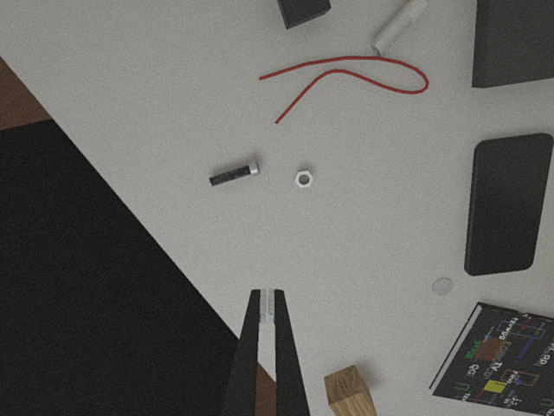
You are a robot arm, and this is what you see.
Measured from the camera, the farther of the book at <501, 361> and the nut at <305, 183> is the book.
The estimated depth of the block at <349, 393> from the camera is 40.2 centimeters.
distance from the block at <349, 393> to the bolt at <235, 173> is roughly 28.6 centimeters
Straight-line distance, the phone at <506, 203> to pixel <527, 166>: 3.9 centimeters.
From where the picture was taken, the bolt at <235, 173> is about 32.7 centimeters away.
The z-distance from the camera to the coin at <442, 286> is 39.0 centimeters.
